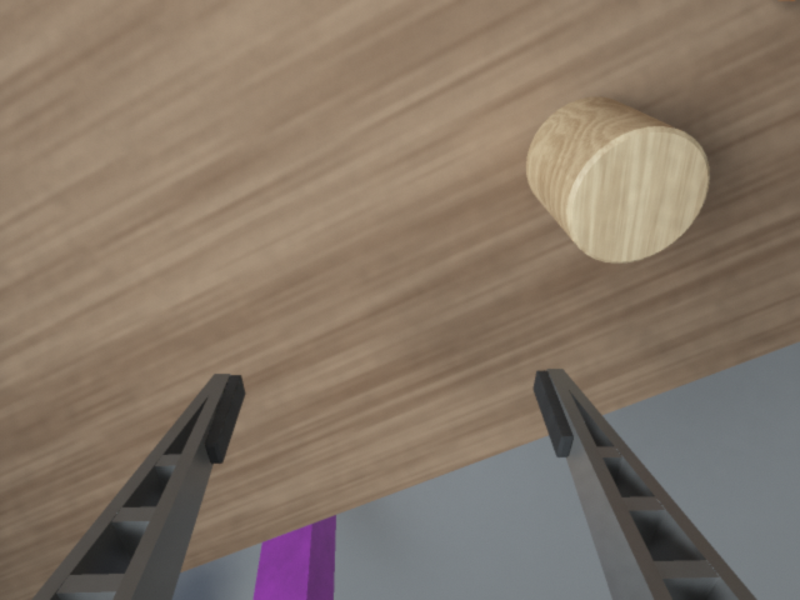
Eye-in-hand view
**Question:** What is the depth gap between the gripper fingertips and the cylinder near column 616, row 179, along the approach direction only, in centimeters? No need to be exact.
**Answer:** 4 centimeters

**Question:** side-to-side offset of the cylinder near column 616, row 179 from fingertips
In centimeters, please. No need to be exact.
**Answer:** Right: 5 centimeters

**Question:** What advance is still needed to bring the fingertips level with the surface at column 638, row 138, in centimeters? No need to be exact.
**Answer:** 4 centimeters

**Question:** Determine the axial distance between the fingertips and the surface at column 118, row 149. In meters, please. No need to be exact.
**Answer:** 0.07 meters

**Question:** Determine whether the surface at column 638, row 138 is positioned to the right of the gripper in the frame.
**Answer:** Yes

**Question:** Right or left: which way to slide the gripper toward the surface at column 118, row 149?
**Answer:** Left

